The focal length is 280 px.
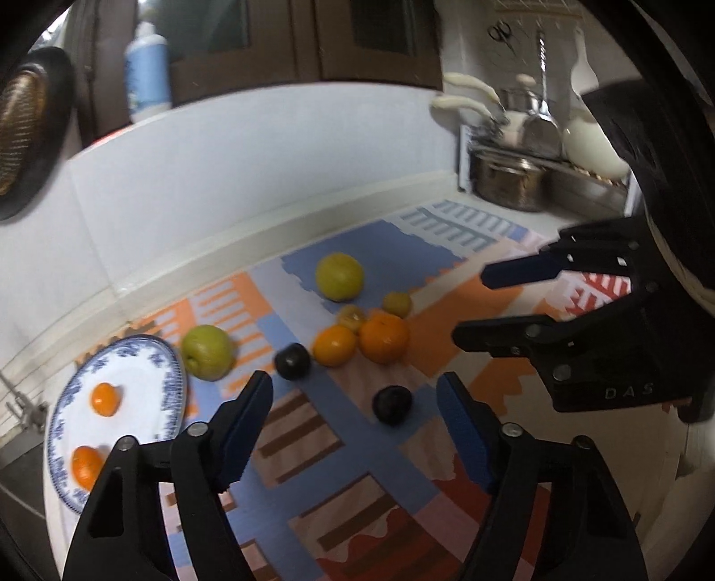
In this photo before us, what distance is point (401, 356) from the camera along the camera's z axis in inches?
8.81

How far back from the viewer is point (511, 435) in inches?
2.53

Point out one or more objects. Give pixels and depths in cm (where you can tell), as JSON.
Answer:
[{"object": "blue-rimmed white plate", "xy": [148, 352], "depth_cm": 23.1}, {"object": "white bottle", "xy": [148, 72]}, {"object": "yellow fruit", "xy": [339, 276], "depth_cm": 26.5}, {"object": "green apple", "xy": [207, 352], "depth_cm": 19.6}, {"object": "steel pot", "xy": [510, 180], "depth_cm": 45.7}]

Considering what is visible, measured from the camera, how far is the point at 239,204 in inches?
13.47

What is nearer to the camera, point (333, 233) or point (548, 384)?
point (548, 384)

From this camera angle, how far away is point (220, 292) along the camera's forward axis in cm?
32.0

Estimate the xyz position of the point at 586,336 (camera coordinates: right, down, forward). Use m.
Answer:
(0.087, 0.012, 0.075)

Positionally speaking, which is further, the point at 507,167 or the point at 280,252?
the point at 507,167

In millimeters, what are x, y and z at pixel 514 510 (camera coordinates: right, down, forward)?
(35, 45, 39)

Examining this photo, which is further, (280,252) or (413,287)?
(280,252)

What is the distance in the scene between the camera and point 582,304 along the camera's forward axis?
0.815 feet

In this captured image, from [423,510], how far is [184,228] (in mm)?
393

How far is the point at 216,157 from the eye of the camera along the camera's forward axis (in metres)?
0.29

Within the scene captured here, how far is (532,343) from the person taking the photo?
0.09 meters

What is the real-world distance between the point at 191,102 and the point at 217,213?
7.39 inches

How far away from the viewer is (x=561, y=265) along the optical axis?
0.12 m

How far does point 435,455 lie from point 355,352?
10.9cm

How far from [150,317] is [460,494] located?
0.38 m
